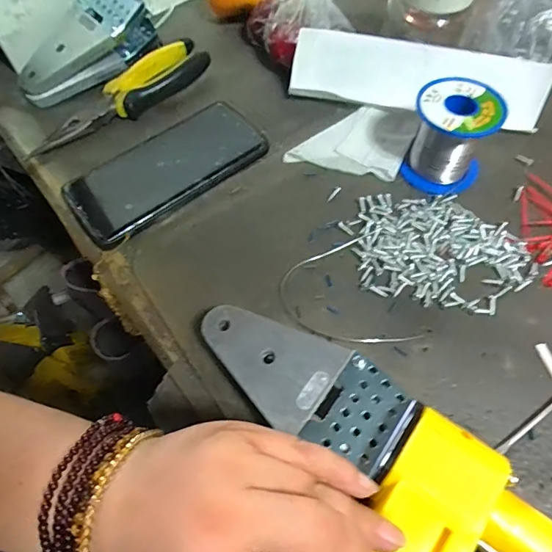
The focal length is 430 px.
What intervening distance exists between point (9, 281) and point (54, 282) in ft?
0.34

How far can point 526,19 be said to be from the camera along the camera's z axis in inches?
16.62

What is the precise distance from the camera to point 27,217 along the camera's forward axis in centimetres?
83.1

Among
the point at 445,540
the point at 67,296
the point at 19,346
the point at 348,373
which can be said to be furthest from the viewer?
the point at 67,296

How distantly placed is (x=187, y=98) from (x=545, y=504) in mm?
424

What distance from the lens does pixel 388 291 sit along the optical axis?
0.32 metres

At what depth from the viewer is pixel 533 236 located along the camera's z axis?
0.34 m

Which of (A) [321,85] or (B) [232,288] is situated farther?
(A) [321,85]

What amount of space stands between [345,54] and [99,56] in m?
0.23

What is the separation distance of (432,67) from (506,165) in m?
0.11

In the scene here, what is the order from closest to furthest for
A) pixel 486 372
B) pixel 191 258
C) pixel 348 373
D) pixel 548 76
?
pixel 348 373 < pixel 486 372 < pixel 191 258 < pixel 548 76

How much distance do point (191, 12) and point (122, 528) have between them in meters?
0.51

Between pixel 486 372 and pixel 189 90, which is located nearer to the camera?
pixel 486 372

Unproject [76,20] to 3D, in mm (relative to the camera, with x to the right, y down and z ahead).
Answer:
(-191, -245, 415)

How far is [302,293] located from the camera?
0.32 meters

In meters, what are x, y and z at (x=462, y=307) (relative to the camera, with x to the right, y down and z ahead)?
(0.133, 0.023, 0.308)

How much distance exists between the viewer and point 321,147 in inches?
15.01

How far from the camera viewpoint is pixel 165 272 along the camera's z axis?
323 millimetres

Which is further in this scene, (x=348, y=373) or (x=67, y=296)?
(x=67, y=296)

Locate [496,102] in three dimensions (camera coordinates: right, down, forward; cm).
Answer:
(16.6, -13.0, 32.4)

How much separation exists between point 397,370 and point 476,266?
10.6 centimetres

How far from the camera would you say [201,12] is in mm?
499

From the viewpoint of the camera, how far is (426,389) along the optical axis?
28.2cm
